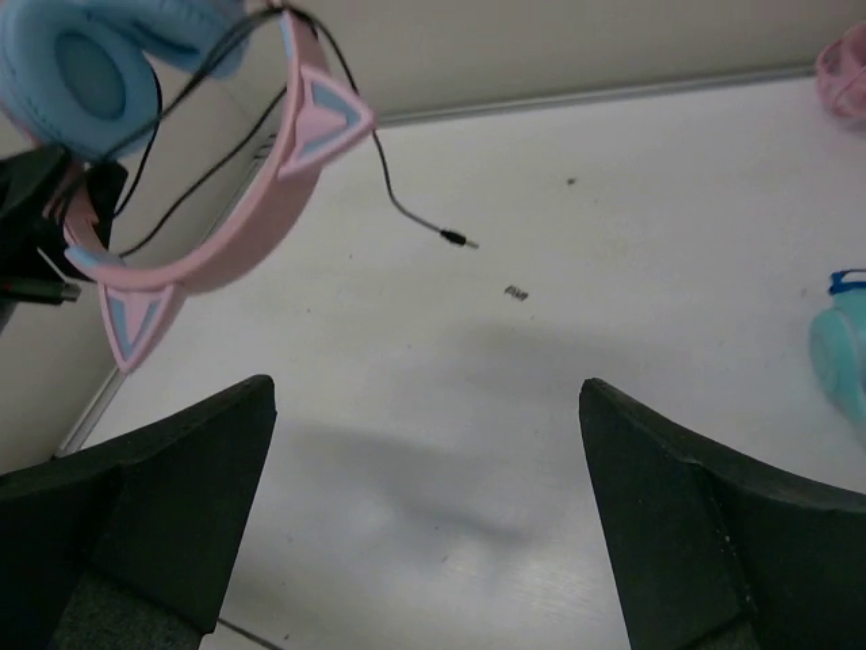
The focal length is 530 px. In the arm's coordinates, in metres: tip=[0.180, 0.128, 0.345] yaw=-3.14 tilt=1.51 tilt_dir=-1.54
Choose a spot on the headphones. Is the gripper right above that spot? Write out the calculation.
Headphones: pixel (79, 87)
Where the gripper would land: (606, 589)
Offset right in the picture ≈ -0.186 m
Offset up in the picture ≈ 0.191 m
Picture right, in the arm's axes = (cos(yaw), sin(yaw)) = (cos(-3.14), sin(-3.14)) = (-1.000, -0.002)
Picture up, in the arm's axes = (-sin(yaw), cos(yaw)) = (0.002, -1.000)
Move = offset right * picture right + offset up * picture up = -0.186 * (-1.000, -0.002) + 0.191 * (0.002, -1.000) = (0.186, -0.191) m
New position = tip + move = (0.180, 0.128) + (0.186, -0.191) = (0.366, -0.063) m
Length of the move = sqrt(0.186^2 + (-0.191)^2) = 0.267 m
Lined up (within 0.02 m)? 0.267 >= 0.02, so no
